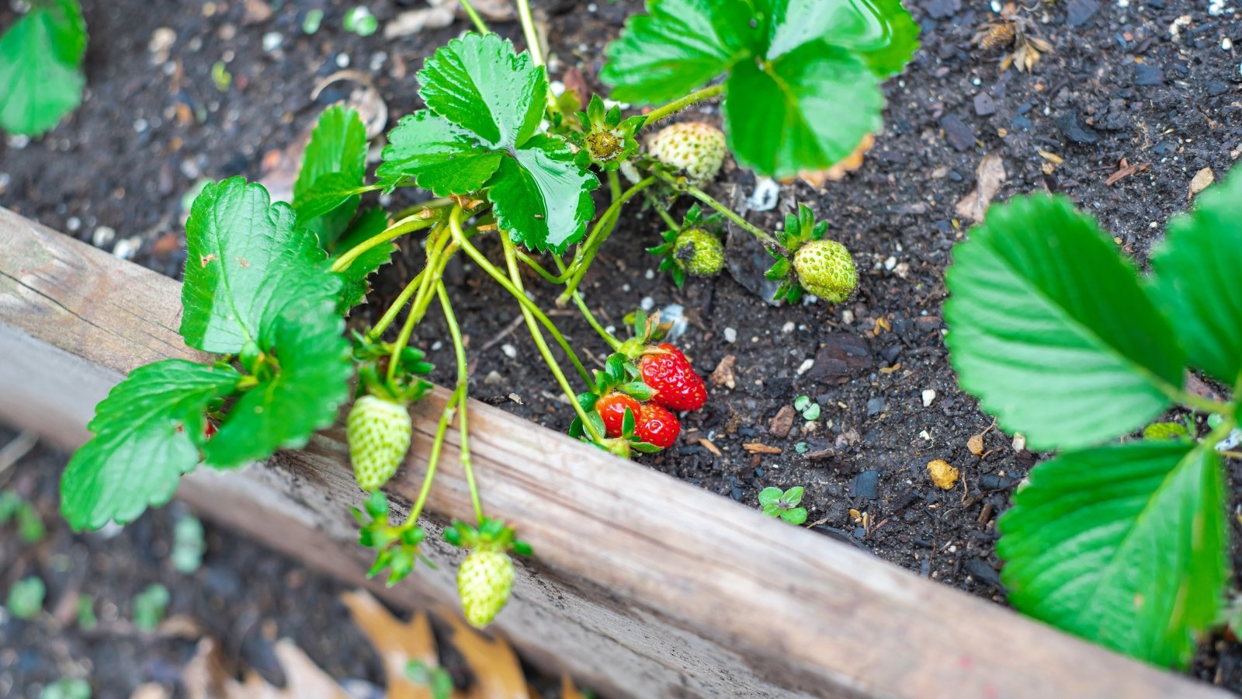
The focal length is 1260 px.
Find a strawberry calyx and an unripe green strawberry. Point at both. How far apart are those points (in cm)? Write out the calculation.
Strawberry calyx: at (389, 540), depth: about 35.6 cm
Unripe green strawberry: at (376, 439), depth: about 35.4 cm
Difference in the image plane: about 2.9 cm
Depth difference = 35.6 - 35.4 = 0.2 cm
Total distance = sqrt(difference in the image plane^2 + depth difference^2) = sqrt(2.9^2 + 0.2^2) = 2.9 cm
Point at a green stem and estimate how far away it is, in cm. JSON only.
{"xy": [461, 398], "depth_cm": 37.0}
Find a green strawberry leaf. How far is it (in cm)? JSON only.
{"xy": [1056, 328], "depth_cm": 31.9}
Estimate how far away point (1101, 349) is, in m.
0.32
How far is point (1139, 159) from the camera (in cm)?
44.3
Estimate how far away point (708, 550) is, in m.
0.34
